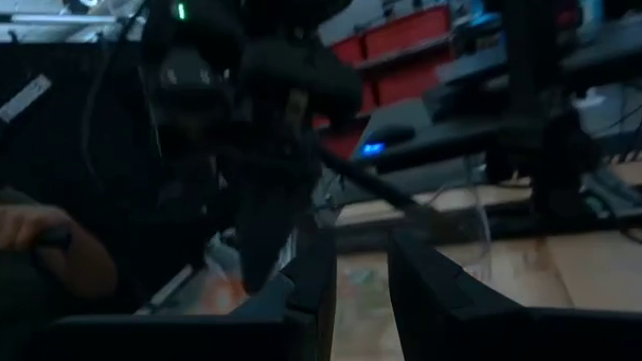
A string stretched from point (409,293) to point (492,252) would measure 422mm.
Ranking point (368,205) and point (409,293) by depth, the farther comes out as point (368,205).
Of the two, point (79,21) and point (424,70), the one nearest the camera is point (424,70).
